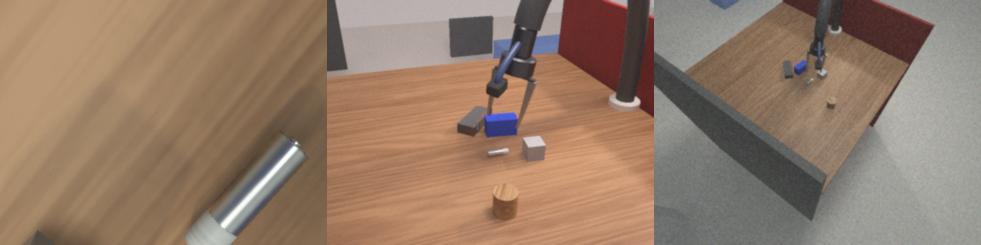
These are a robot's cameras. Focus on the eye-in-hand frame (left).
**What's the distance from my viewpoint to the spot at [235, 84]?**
20 cm.

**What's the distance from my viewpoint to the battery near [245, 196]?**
20 cm.

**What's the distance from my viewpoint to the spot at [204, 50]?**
20 cm.

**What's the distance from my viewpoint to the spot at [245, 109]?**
21 cm.

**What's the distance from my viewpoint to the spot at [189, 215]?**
21 cm.

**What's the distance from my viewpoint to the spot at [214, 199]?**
21 cm.

